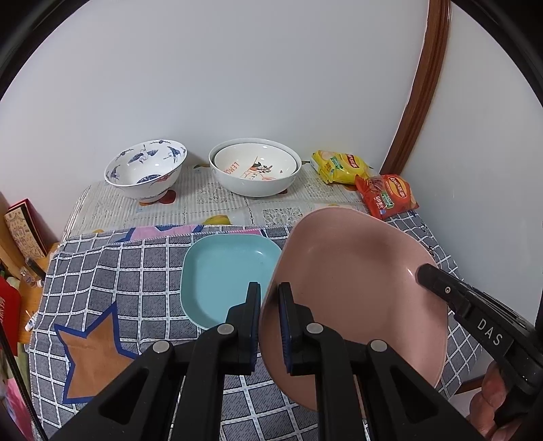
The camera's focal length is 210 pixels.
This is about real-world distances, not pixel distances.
Euclidean distance the point at (x=354, y=365) to the point at (x=175, y=138):
52 centimeters.
the point at (x=398, y=176) distance from lens:
47 centimeters.
the point at (x=279, y=191) z distance from camera:
41 centimeters.
distance between the point at (x=301, y=351) and the point at (x=160, y=125):
51 centimeters.
